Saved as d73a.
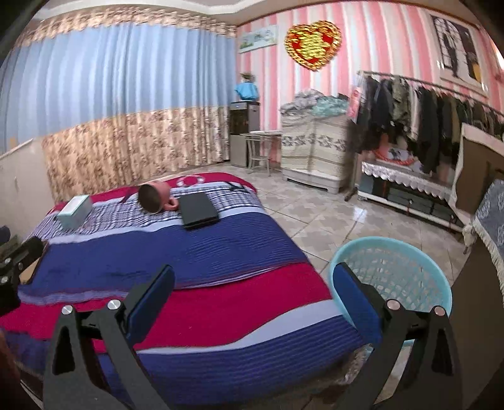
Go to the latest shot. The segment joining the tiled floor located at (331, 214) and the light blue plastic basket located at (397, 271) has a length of 1.23 m.
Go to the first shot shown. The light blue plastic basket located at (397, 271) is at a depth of 0.33 m.
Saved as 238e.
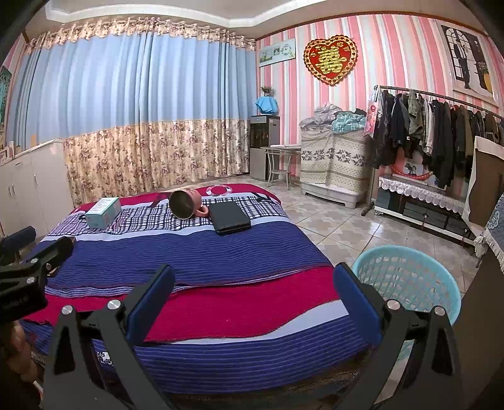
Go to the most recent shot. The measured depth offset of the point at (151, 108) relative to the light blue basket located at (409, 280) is 1.65 m.
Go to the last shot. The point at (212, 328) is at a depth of 0.20 m.
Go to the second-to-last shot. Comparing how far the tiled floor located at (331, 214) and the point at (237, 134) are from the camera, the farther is the point at (237, 134).
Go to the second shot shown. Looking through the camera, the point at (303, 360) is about 0.16 m away.
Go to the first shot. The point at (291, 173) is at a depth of 2.19 m.
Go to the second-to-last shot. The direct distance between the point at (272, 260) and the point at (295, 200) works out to 1.52 m.
